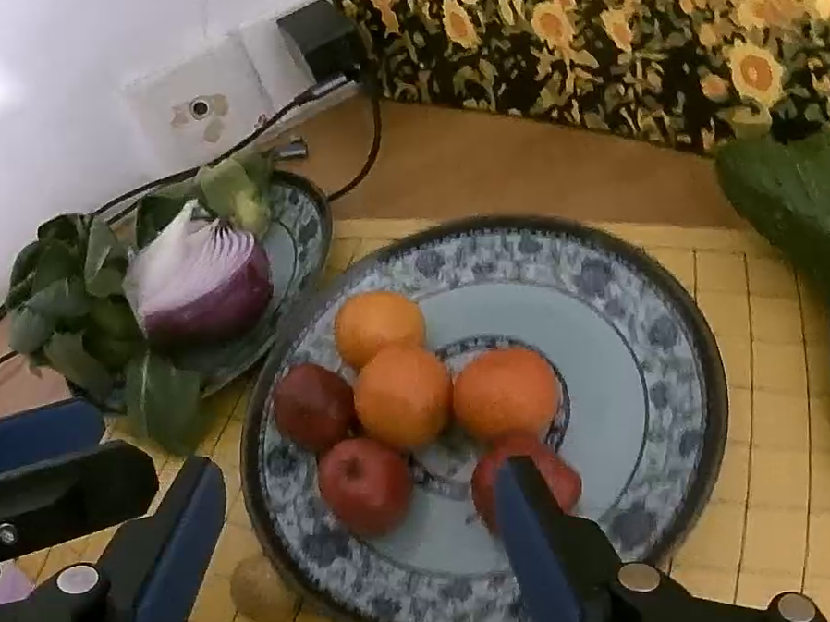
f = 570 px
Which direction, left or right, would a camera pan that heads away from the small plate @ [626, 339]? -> Left
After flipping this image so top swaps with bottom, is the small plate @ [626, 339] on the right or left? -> Right
